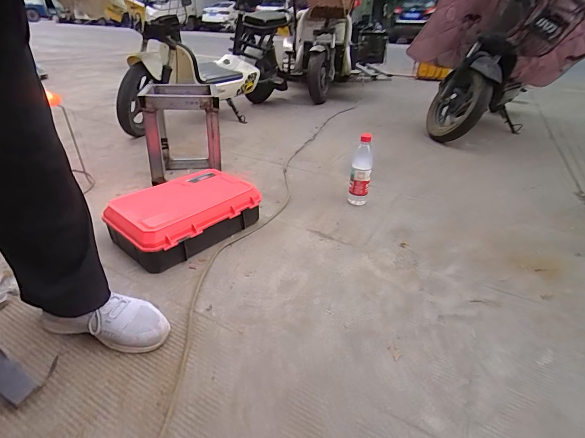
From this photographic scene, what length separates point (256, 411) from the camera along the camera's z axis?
1.712 feet

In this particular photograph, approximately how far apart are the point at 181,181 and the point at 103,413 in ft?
2.015

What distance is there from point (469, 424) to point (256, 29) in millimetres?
2360

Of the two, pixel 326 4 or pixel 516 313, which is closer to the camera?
pixel 516 313

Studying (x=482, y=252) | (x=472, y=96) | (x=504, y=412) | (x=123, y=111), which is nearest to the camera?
(x=504, y=412)

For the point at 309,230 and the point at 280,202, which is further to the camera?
the point at 280,202

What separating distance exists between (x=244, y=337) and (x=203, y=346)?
76mm

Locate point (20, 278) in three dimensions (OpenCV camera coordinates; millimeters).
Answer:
(-484, 106, 592)

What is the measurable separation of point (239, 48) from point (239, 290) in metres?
1.820

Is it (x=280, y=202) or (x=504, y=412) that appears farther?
(x=280, y=202)

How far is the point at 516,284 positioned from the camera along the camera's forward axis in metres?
0.857

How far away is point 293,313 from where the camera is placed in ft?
2.296

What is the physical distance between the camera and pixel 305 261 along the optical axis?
0.854 metres

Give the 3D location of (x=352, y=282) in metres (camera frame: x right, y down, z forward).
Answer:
(0.146, 0.154, 0.811)

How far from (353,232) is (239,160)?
0.683 meters

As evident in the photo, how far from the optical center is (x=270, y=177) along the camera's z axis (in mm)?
1321

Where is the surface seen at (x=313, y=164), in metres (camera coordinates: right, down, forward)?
(0.095, -0.246, 1.505)

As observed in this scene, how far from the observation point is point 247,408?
0.525 m

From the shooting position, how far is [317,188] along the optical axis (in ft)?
4.150

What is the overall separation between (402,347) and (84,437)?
1.764ft

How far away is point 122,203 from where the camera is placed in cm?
83.6

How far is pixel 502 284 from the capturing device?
824 millimetres

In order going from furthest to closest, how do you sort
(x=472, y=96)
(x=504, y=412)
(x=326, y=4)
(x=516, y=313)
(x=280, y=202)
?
(x=326, y=4) > (x=472, y=96) > (x=280, y=202) > (x=516, y=313) > (x=504, y=412)
